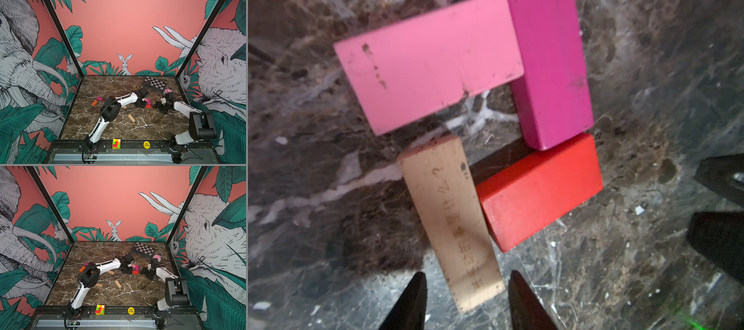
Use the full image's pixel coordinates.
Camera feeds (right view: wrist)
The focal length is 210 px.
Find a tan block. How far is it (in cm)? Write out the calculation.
Position in the image: (446, 209)
Edges: (426, 233), (483, 214)
Apparent span = √((483 - 426)² + (233 - 214)²) = 60 px
True span ≈ 2.5 cm
Distance from the camera = focal length × true span / apparent span = 210 × 2.5 / 60 = 8.8 cm
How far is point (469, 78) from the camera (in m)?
0.08
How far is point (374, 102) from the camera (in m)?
0.07
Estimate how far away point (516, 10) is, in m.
0.08
